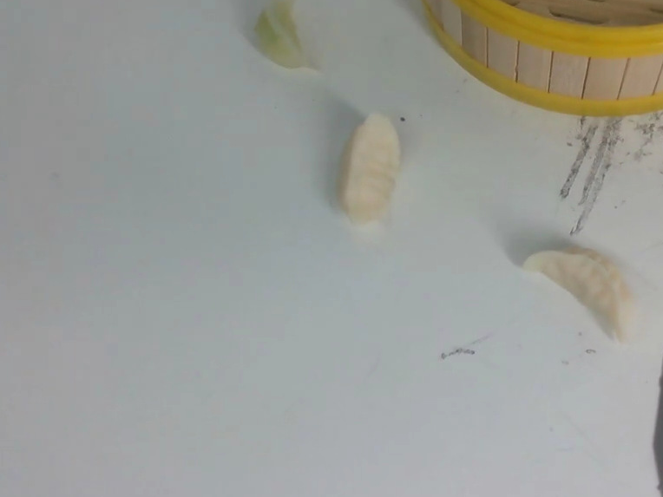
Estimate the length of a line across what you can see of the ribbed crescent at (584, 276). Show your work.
Physical size ≈ 5.2 cm
Opposite edges: (549, 249), (634, 315)
Apparent size = √((634 − 549)² + (315 − 249)²) = 108 px
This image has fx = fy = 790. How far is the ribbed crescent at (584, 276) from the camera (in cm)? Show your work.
Distance = focal length × physical size ÷ apparent size = 790 × 5.2 ÷ 108 = 38.0 cm
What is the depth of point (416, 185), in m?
0.43
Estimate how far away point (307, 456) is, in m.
0.37
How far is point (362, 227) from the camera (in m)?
0.42
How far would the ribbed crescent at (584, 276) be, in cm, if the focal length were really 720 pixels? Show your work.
Distance = focal length × physical size ÷ apparent size = 720 × 5.2 ÷ 108 = 34.7 cm
